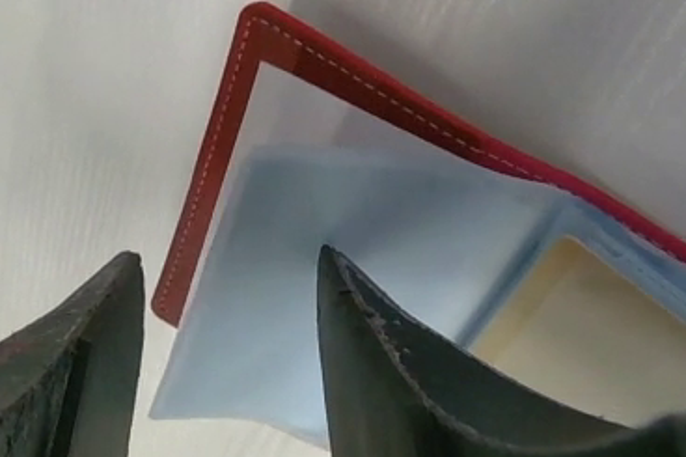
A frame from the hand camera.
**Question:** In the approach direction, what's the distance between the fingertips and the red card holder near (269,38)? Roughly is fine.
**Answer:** 0.05 m

